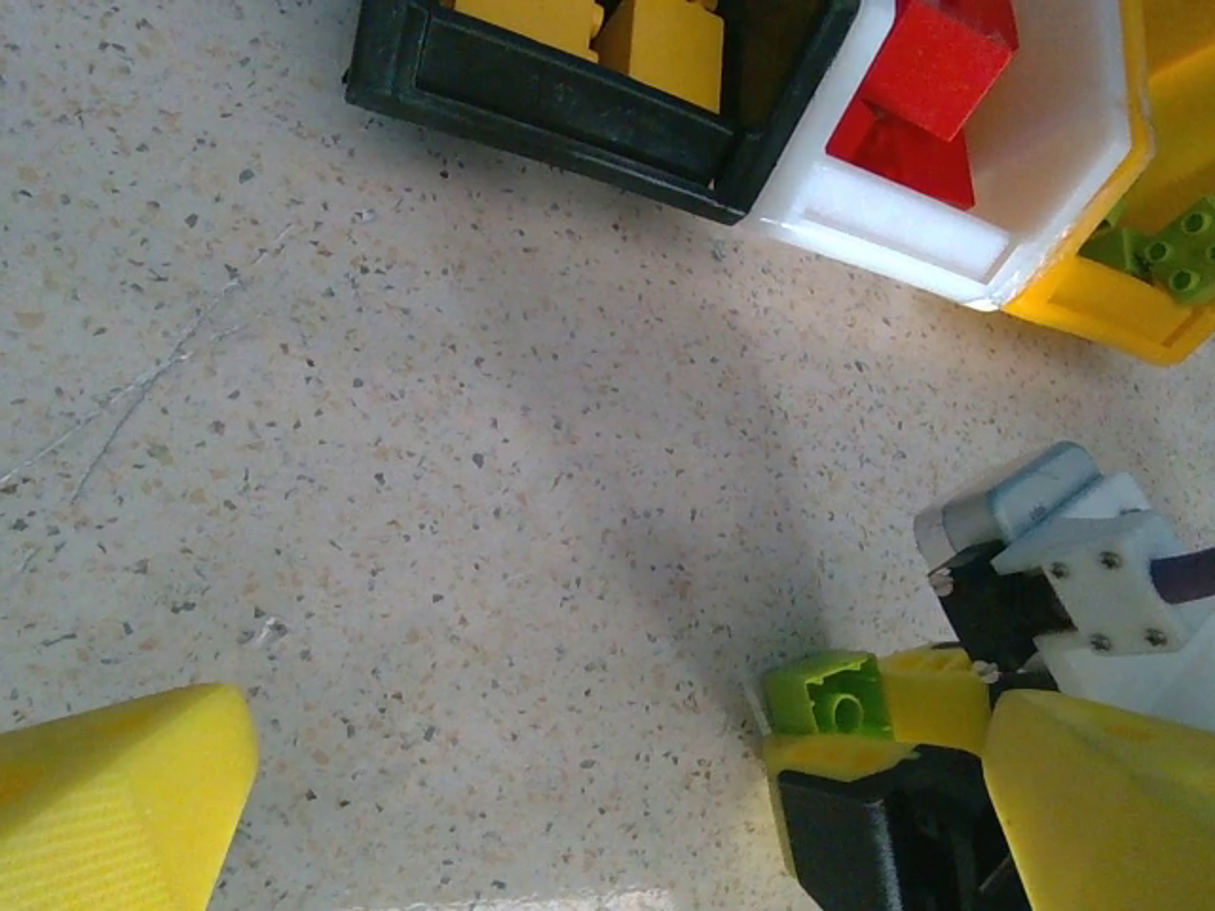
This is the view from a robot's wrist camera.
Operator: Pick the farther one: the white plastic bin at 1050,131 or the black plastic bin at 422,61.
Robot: The white plastic bin
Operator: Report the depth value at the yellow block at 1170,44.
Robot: 34.4 cm
